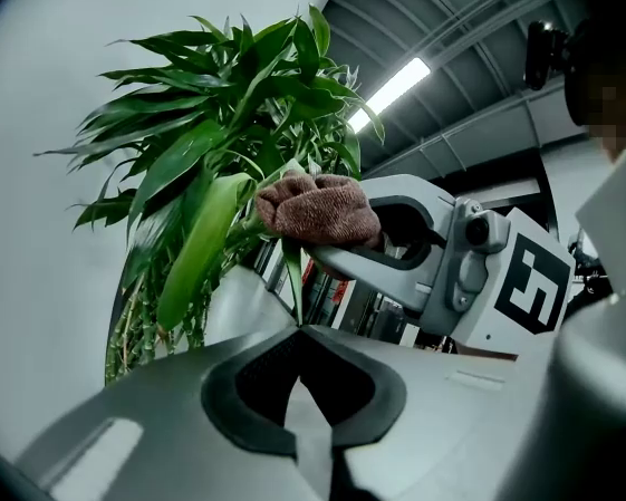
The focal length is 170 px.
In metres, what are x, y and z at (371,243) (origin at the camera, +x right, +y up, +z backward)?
(0.045, 0.005, -0.129)

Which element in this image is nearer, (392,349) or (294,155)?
(392,349)

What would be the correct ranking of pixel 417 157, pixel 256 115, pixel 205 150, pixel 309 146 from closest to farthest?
1. pixel 205 150
2. pixel 256 115
3. pixel 309 146
4. pixel 417 157

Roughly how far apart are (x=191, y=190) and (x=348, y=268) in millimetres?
183

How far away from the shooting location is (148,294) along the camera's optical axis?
0.259 m

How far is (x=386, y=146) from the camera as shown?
2.249 meters

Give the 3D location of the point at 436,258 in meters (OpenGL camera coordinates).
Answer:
(0.091, -0.006, -0.111)

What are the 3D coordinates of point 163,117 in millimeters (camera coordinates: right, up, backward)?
(-151, 137, -105)

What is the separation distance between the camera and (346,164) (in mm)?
354

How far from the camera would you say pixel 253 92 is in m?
0.216

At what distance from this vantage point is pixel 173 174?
12.0cm

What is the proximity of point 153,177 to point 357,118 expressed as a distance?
2367mm

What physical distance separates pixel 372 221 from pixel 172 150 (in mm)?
208

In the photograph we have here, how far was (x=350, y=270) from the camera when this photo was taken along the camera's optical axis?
12.0 cm

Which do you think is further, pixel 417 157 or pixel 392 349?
pixel 417 157

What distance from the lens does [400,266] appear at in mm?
116

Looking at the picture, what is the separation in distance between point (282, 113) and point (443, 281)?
407mm

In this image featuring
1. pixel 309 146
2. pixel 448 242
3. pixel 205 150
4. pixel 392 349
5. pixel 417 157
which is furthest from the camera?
pixel 417 157

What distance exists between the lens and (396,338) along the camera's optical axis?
2.530 m

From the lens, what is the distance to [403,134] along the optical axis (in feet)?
6.275

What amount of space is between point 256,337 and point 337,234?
0.076 m

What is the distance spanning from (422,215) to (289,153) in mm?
331

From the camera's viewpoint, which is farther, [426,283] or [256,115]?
[256,115]
